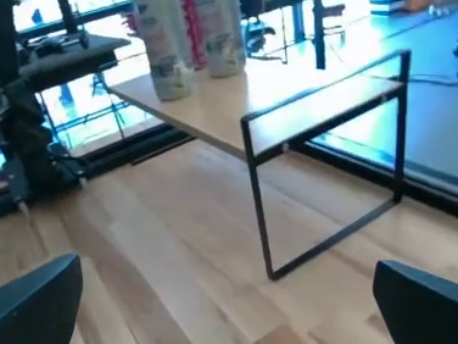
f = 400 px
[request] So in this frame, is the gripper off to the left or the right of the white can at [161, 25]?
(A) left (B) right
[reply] (B) right
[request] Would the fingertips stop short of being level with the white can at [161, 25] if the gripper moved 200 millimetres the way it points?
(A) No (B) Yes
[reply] (B) Yes
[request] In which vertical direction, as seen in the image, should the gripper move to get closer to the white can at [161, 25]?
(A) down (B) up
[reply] (B) up
